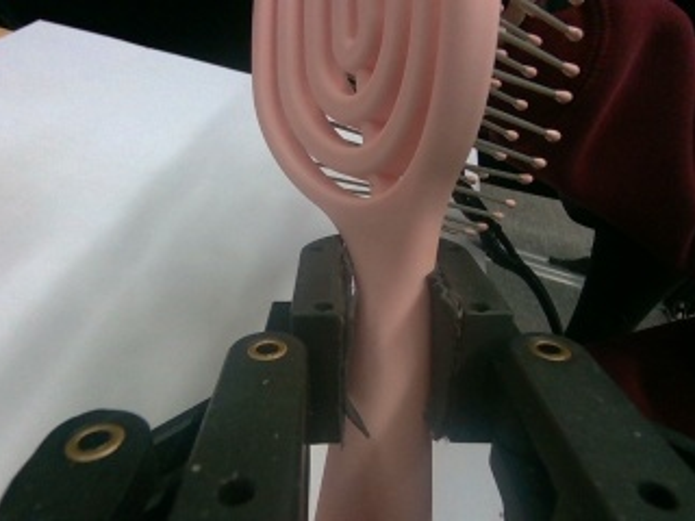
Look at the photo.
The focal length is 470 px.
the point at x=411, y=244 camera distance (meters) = 0.086
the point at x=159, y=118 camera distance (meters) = 0.417
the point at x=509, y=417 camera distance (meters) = 0.074
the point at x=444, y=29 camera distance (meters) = 0.071
